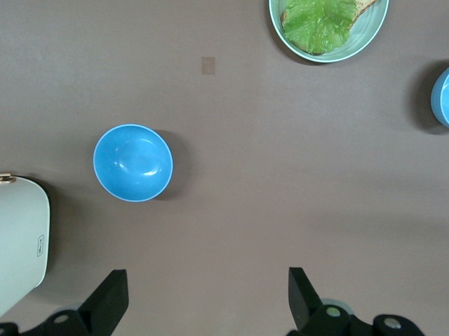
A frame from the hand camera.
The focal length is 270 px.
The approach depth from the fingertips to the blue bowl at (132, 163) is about 34.8 centimetres.
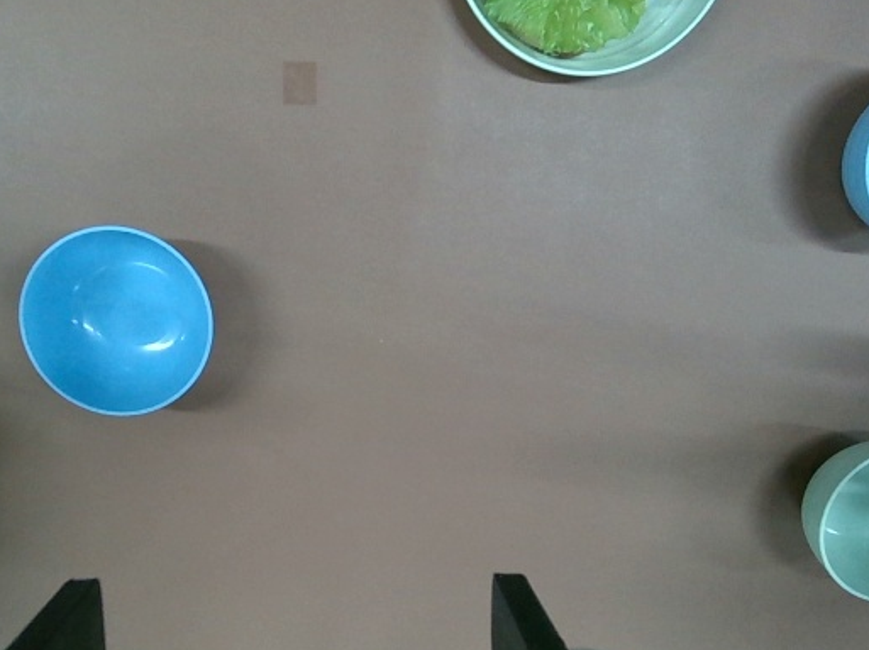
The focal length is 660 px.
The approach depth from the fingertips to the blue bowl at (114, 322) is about 34.4 centimetres.
